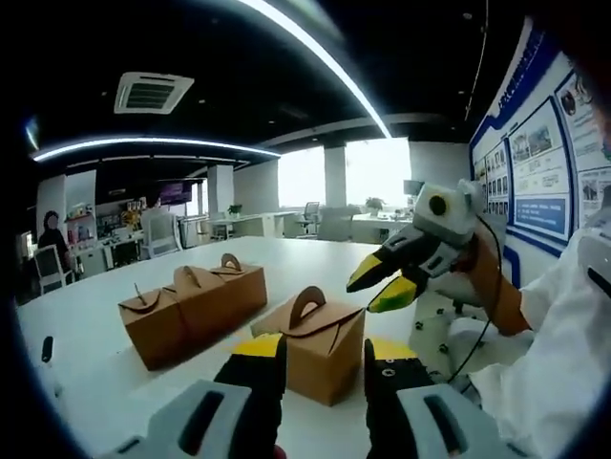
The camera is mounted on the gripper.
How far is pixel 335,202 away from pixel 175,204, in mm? about 3576 millimetres
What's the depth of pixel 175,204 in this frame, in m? about 2.550 metres
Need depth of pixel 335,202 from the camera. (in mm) about 4863 millimetres
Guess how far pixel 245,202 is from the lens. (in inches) about 237.0 inches
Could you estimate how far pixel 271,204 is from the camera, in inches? about 221.7 inches
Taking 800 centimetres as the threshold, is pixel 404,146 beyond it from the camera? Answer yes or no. no
